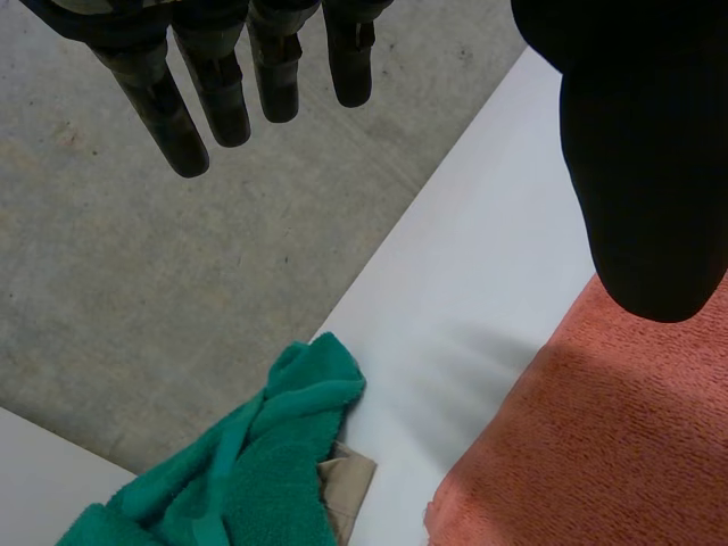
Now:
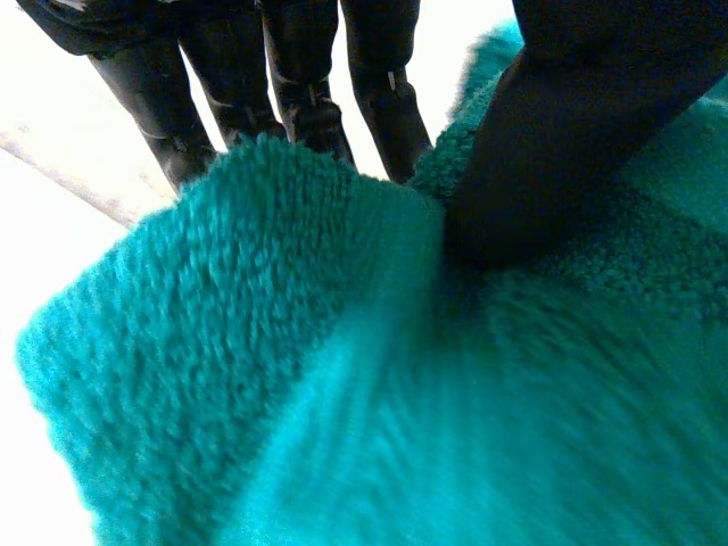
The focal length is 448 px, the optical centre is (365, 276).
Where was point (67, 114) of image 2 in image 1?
out of view
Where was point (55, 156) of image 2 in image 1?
out of view
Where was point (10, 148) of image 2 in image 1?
out of view
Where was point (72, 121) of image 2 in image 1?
out of view
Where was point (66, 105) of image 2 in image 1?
out of view
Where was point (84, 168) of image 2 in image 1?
out of view
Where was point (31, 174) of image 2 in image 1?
out of view
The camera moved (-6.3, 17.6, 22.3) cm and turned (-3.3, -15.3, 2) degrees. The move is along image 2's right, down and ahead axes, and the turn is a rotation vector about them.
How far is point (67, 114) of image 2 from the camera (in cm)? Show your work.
In image 1: out of view, so can't triangulate
Estimated depth ≈ 42.2 cm
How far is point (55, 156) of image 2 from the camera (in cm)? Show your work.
In image 1: out of view, so can't triangulate
Estimated depth ≈ 42.8 cm
